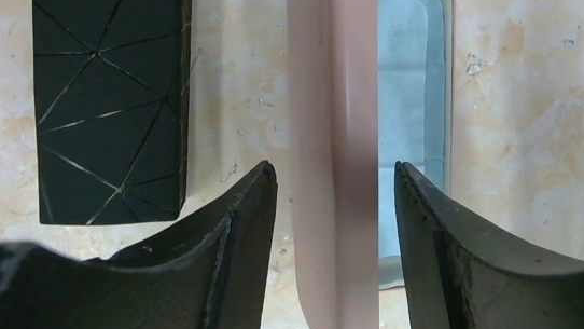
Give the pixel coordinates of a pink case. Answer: (333, 151)
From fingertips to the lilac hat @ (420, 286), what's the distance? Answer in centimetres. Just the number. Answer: not found
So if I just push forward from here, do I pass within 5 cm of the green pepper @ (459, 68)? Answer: not in view
